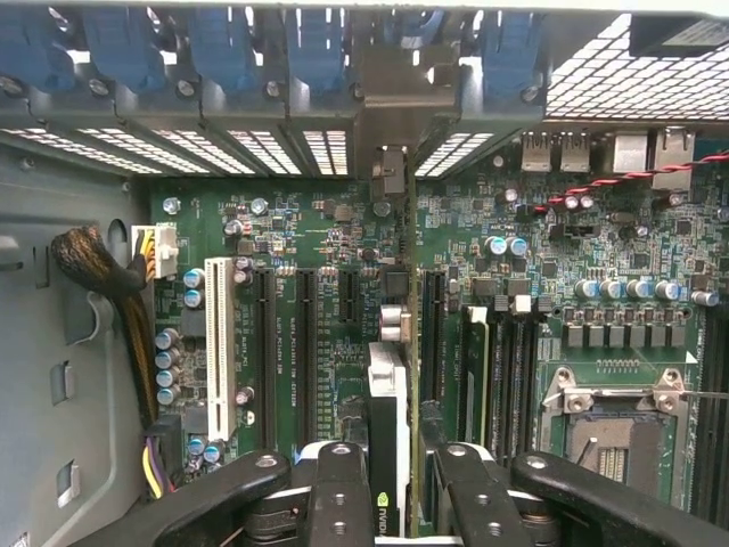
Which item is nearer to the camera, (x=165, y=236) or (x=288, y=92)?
(x=288, y=92)

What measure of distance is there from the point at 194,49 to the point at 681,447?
0.909 feet

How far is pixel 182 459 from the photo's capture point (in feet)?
0.72

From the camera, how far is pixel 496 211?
0.22 m

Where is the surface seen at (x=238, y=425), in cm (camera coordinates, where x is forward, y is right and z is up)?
(22.3, -6.2, -7.3)

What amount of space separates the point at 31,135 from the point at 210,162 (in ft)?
0.19

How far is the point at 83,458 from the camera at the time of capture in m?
0.17

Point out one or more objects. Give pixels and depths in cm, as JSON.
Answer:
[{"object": "motherboard", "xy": [296, 228], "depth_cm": 21.6}]

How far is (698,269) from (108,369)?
0.28m

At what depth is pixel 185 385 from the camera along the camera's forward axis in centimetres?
22.1

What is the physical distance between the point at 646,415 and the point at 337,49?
9.11 inches

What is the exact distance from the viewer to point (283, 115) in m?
0.11

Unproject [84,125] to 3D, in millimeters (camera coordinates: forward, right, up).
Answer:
(115, -72, 40)

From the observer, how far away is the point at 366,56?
0.339 feet

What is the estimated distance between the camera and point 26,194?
0.467 ft

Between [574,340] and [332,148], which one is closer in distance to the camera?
[332,148]

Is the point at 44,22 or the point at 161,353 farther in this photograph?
the point at 161,353

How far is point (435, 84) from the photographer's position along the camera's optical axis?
0.10 metres
